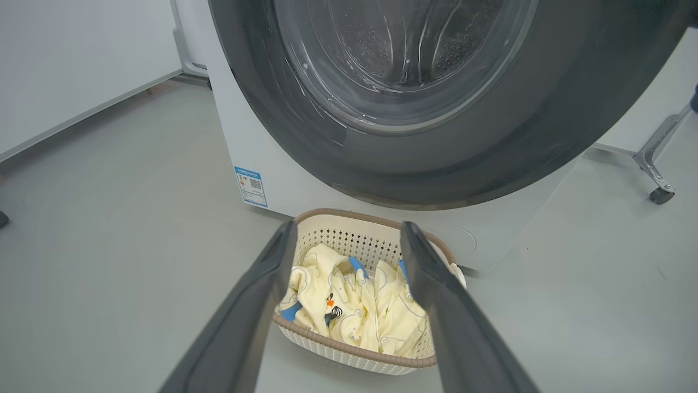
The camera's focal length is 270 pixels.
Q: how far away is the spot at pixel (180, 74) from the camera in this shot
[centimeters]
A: 119.8 centimeters
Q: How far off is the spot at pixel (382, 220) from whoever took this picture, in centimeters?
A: 48.4 centimeters
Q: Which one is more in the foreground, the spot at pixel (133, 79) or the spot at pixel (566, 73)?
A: the spot at pixel (566, 73)
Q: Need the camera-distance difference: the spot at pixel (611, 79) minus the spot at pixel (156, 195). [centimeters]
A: -43.6 centimeters
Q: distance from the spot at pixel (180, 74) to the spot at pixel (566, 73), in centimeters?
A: 141.0 centimeters
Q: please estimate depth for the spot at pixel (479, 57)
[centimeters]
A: 31.8 centimeters
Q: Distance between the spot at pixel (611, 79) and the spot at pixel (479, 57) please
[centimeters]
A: 13.1 centimeters
